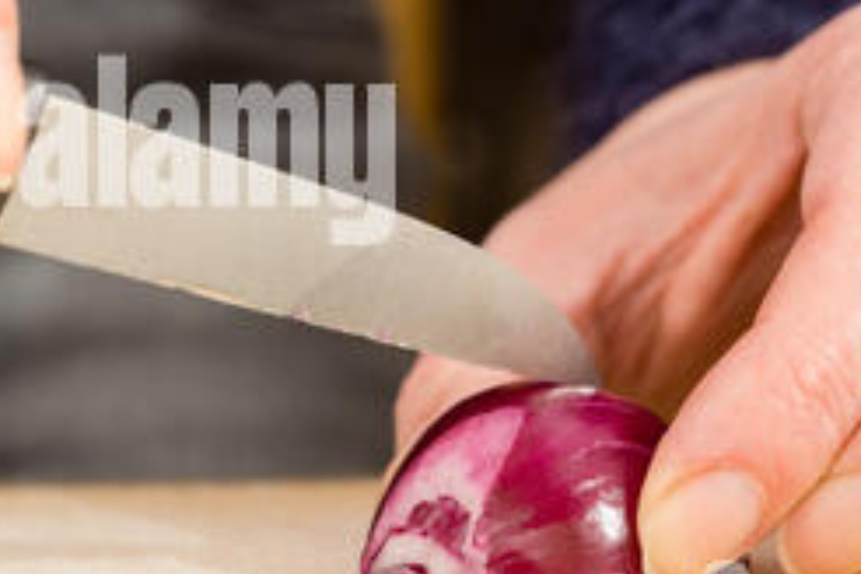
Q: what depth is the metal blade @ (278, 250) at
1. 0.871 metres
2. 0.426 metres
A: 2
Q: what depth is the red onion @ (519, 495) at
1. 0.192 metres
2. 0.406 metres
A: 2
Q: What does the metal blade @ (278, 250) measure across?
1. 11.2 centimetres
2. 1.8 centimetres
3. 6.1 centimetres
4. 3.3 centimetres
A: 2
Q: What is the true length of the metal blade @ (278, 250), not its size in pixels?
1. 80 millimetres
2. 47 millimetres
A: 1
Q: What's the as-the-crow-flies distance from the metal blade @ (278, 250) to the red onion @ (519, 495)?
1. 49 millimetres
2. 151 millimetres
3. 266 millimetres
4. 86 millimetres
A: 1
